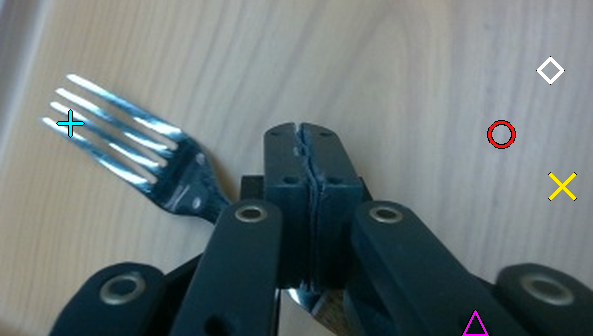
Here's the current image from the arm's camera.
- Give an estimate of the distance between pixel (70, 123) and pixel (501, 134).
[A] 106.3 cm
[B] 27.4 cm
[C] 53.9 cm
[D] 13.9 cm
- [D] 13.9 cm
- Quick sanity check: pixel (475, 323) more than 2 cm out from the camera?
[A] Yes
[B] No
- [A] Yes
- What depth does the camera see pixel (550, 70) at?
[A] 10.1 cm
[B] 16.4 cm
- [A] 10.1 cm
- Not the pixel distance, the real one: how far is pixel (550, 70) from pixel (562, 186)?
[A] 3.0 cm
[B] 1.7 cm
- [A] 3.0 cm
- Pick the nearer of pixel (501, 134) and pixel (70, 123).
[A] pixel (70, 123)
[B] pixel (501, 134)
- [B] pixel (501, 134)
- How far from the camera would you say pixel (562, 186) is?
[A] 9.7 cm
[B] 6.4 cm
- [A] 9.7 cm
